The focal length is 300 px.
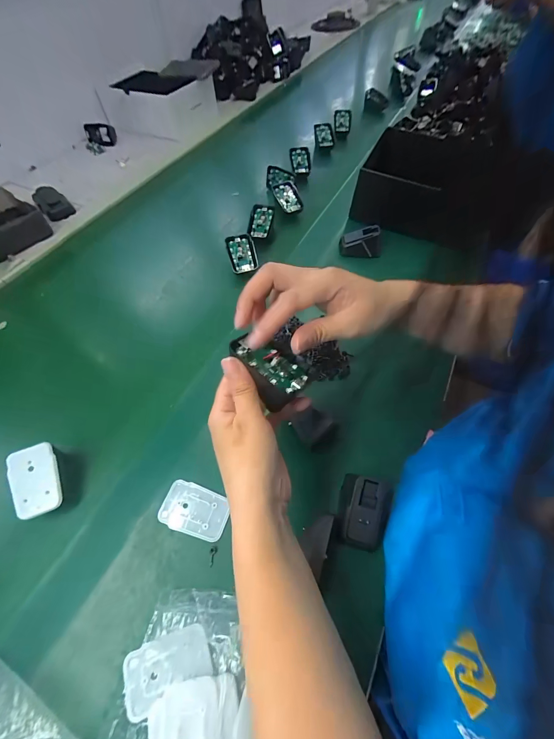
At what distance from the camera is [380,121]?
0.848 m

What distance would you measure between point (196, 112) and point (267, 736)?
1069 mm

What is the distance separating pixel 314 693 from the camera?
17.6 centimetres

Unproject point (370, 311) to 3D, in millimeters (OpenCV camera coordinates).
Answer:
(74, -46, 237)

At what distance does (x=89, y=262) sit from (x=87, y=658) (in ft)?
2.168

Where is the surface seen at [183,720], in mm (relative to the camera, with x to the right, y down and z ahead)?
(-72, 271, 230)

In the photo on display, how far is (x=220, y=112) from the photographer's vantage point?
2.661 ft

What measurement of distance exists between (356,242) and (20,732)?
0.655m

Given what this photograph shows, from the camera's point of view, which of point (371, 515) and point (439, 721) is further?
point (371, 515)

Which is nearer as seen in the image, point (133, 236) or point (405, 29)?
point (133, 236)

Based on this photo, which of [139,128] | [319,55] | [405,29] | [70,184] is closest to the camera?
[70,184]

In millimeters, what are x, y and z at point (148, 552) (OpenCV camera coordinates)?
(-129, 184, 299)

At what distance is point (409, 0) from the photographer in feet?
5.102

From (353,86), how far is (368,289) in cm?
157.1

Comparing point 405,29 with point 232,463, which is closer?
point 232,463

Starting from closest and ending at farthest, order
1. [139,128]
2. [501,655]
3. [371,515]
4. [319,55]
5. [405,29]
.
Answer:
[501,655] < [371,515] < [139,128] < [319,55] < [405,29]

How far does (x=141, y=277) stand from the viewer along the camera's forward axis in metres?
0.788

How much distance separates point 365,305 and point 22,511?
0.381 meters

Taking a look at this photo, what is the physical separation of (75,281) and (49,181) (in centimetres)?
25.0

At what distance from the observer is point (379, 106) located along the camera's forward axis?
848 mm

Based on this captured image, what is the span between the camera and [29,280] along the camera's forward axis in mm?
594

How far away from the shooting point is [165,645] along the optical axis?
0.257 m

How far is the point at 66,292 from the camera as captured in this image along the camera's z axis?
2.138 ft
